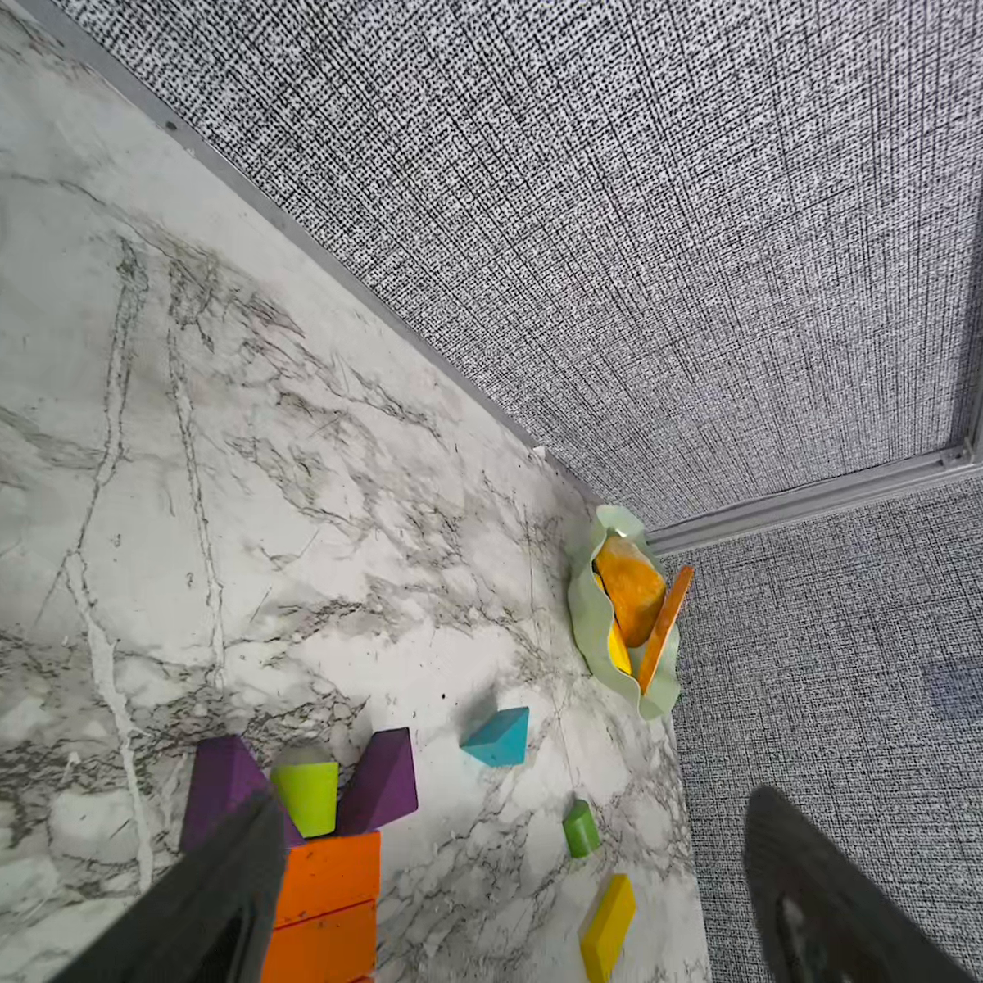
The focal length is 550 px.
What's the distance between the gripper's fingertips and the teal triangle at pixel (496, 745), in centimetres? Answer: 30.5
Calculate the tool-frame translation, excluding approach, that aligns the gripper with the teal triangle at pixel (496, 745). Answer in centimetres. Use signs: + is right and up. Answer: -0.4, -22.5
